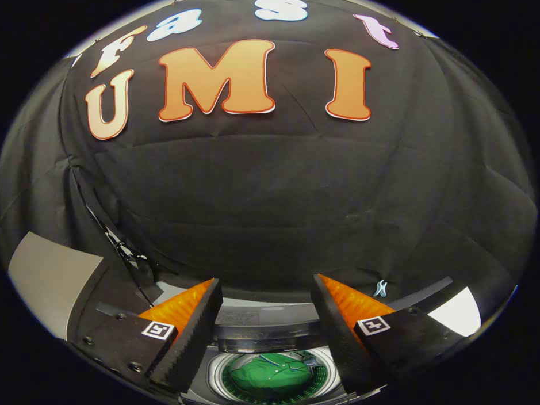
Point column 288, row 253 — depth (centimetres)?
I'd estimate 80.2 centimetres.
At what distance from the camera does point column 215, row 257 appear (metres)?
I'd say 0.849 metres.
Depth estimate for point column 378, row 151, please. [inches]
Point column 378, row 151 sits about 21.8 inches away.
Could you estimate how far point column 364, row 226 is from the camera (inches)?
Close to 28.4 inches.
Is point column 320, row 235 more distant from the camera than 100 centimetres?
nope
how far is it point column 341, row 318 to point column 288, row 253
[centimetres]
I get 74.7 centimetres.
